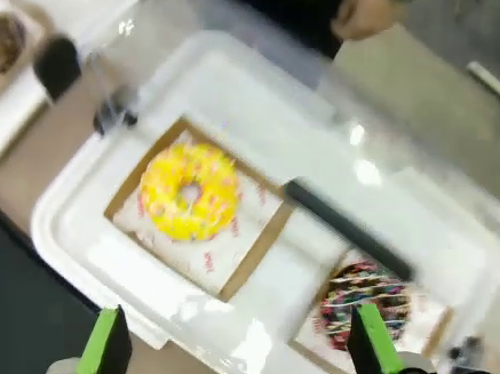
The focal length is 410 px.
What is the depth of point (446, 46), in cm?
164.4
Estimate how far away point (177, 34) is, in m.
0.429
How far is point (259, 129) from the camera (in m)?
0.442
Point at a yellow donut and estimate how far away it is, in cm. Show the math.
Location: (190, 199)
Edge pixels: (141, 192), (237, 192)
Apparent size = 237 - 141 = 96 px
Physical size ≈ 9.0 cm
Distance from the camera = focal length × physical size / apparent size = 410 × 9.0 / 96 = 38.4 cm
